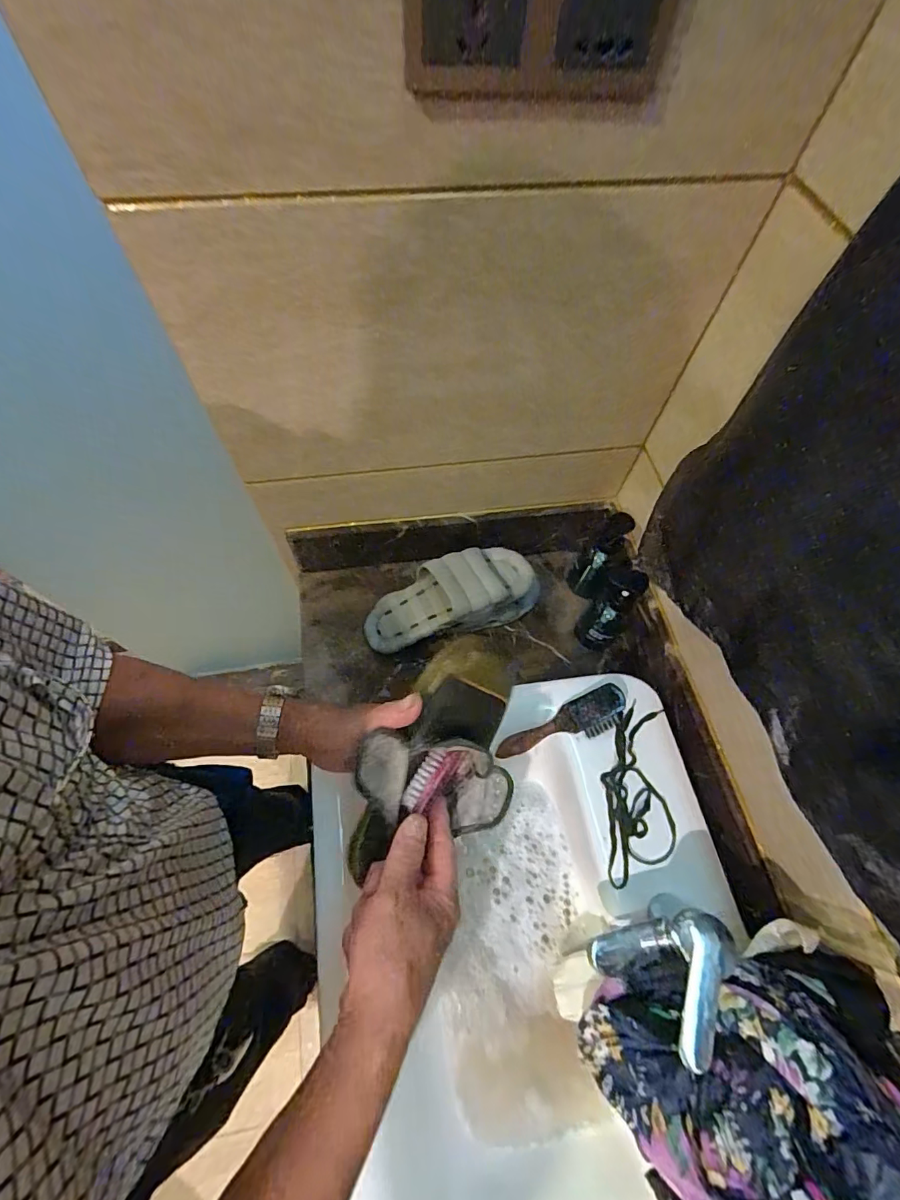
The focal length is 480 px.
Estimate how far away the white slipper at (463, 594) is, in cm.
74.2
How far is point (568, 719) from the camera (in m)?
0.584
